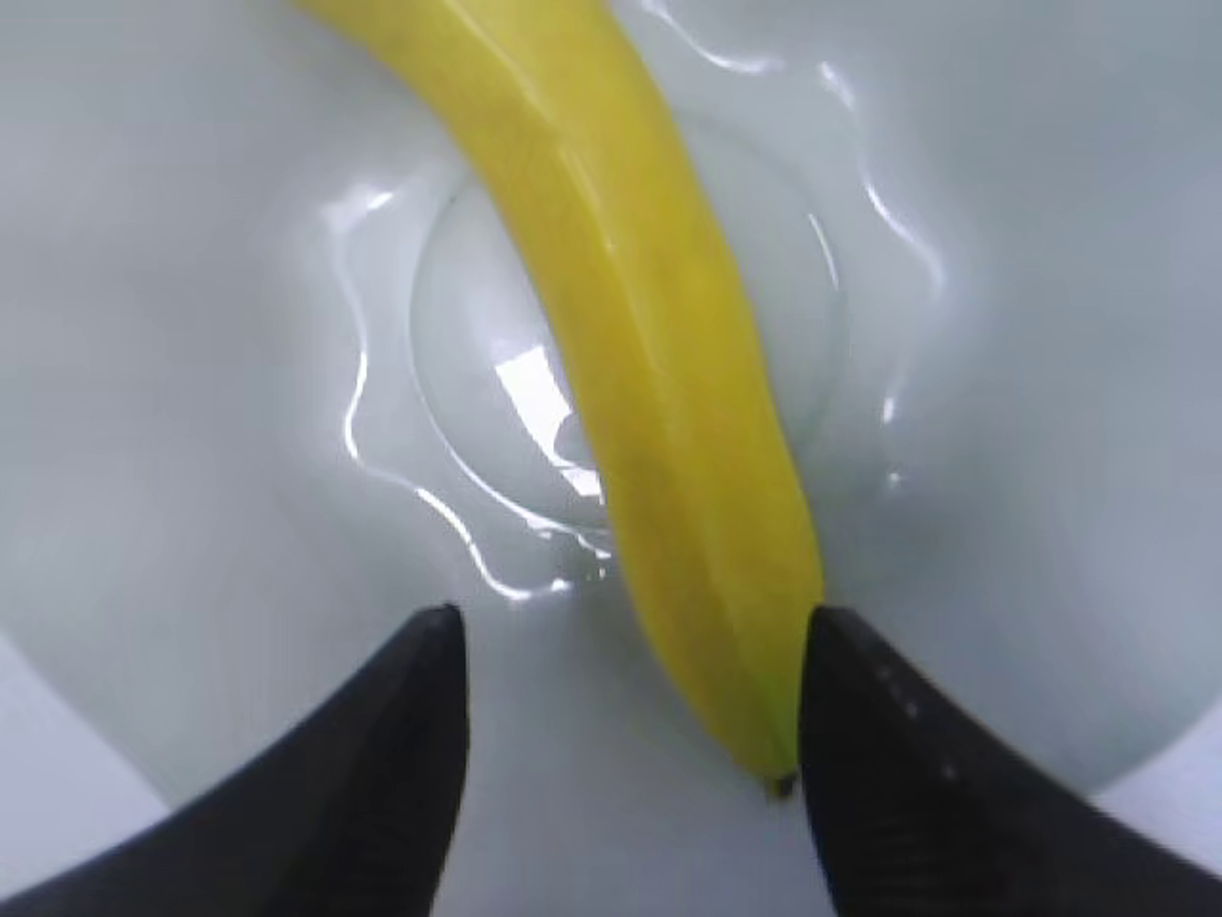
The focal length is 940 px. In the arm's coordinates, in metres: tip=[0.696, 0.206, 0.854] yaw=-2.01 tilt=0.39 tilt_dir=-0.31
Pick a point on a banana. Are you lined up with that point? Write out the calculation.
Banana: pixel (537, 85)
Going straight down, the gripper lands at: (640, 633)
Error right in the image: about -0.016 m
Error up in the image: about 0.091 m
Image right, in the arm's axes = (cos(yaw), sin(yaw)) = (cos(-2.01), sin(-2.01)) = (-0.425, -0.905)
Image up, in the arm's axes = (-sin(yaw), cos(yaw)) = (0.905, -0.425)
Move = error right * image right + error up * image up = -0.016 * (-0.425, -0.905) + 0.091 * (0.905, -0.425) = (0.089, -0.024) m
Goal = tip + move = (0.696, 0.206) + (0.089, -0.024) = (0.785, 0.182) m
Length of the move = sqrt(0.089^2 + (-0.024)^2) = 0.092 m
Lined up (within 0.02 m)? 0.092 >= 0.02, so no
